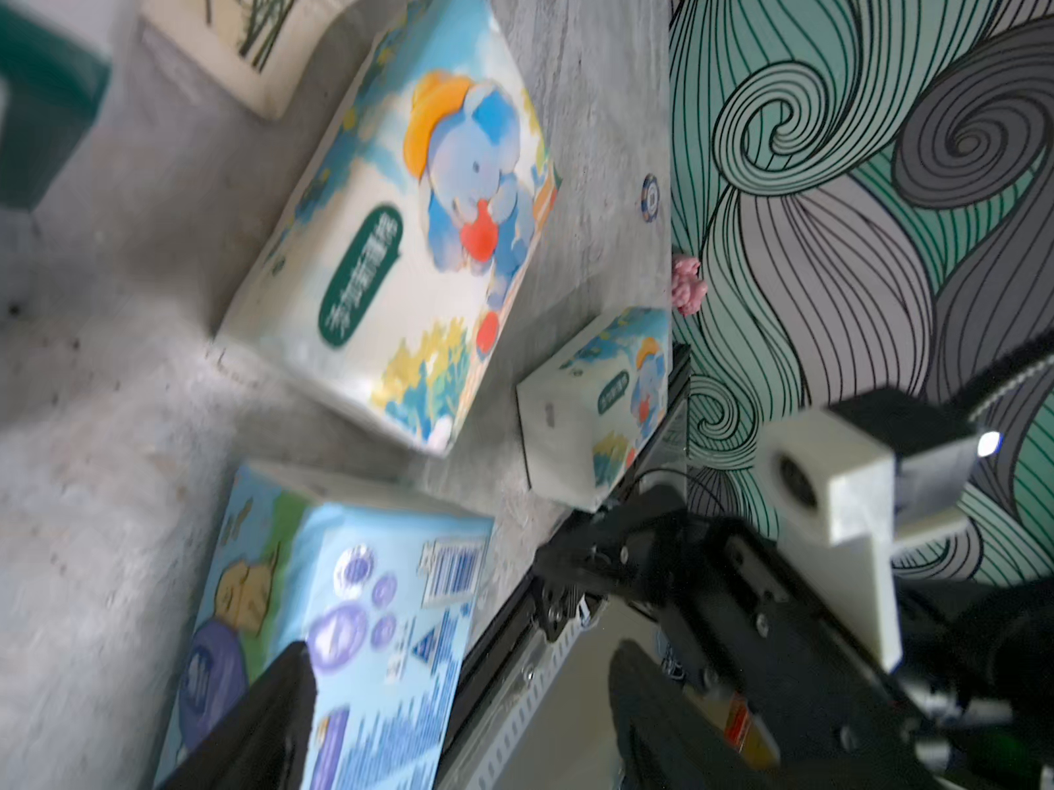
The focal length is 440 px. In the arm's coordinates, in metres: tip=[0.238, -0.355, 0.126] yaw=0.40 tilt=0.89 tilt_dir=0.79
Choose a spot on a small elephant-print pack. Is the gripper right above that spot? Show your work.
Small elephant-print pack: at (598, 403)
Spot straight below the gripper: (299, 548)
Gap right in the image ~ 0.191 m
Gap up in the image ~ 0.019 m
Image right, in the arm's axes = (cos(yaw), sin(yaw)) = (cos(0.40), sin(0.40)) = (0.921, 0.389)
Image up, in the arm's axes = (-sin(yaw), cos(yaw)) = (-0.389, 0.921)
Move = gap right * image right + gap up * image up = 0.191 * (0.921, 0.389) + 0.019 * (-0.389, 0.921) = (0.169, 0.092) m
Goal = tip + move = (0.238, -0.355) + (0.169, 0.092) = (0.407, -0.263) m
Distance to move = sqrt(0.169**2 + 0.092**2) = 0.192 m
Lined up (within 0.02 m)? 0.192 >= 0.02, so no
